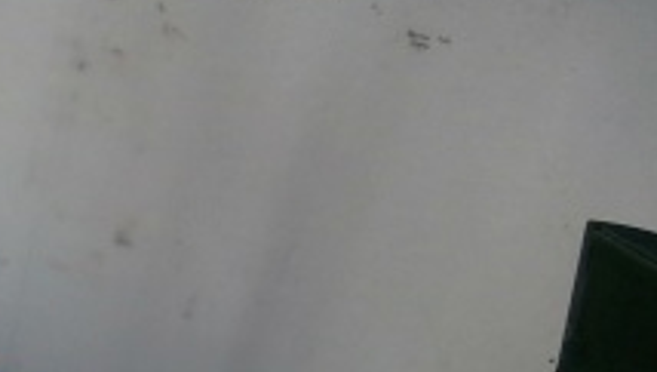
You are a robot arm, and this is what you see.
For the log: distance between the white sheet near (173, 164) and pixel (486, 87)? Don't use digits. Answer: Thirteen centimetres.
Estimate the true distance between pixel (115, 59) and pixel (271, 308). Don't use digits. Answer: Twelve centimetres.
At what distance from the camera does pixel (62, 41) appear? Don't use digits. Answer: Twenty-seven centimetres.
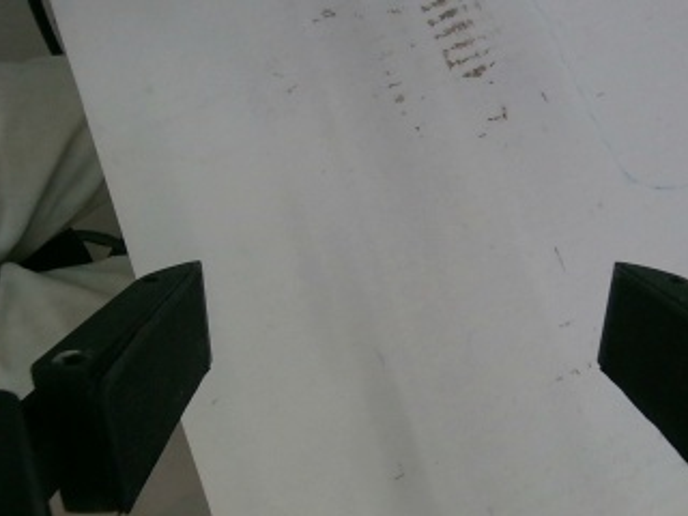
For the log: distance between the sheet near (390, 216) and the smudges near (459, 44)? Don't use digits. Answer: Thirteen centimetres.
Estimate the true distance between pixel (123, 93) and pixel (411, 398). Don't use digits. Answer: Twenty-five centimetres.
At what distance from the camera does the sheet near (390, 216) appear? Don't use digits. Answer: Twenty-eight centimetres.
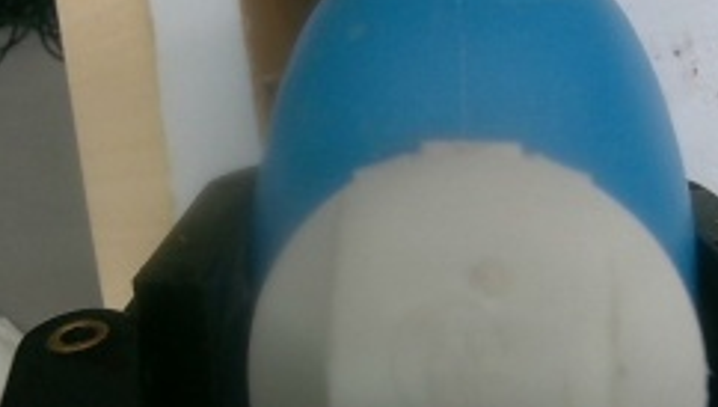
For the log: distance between the bottle near (470, 132) and the white cap near (476, 369)? Don't use digits. Answer: Three centimetres.
Estimate the true distance between pixel (351, 239) and pixel (461, 399). Don't use digits. Answer: Two centimetres.
At what distance from the camera does the bottle near (470, 132) appear? Don't use digits. Answer: Seven centimetres.
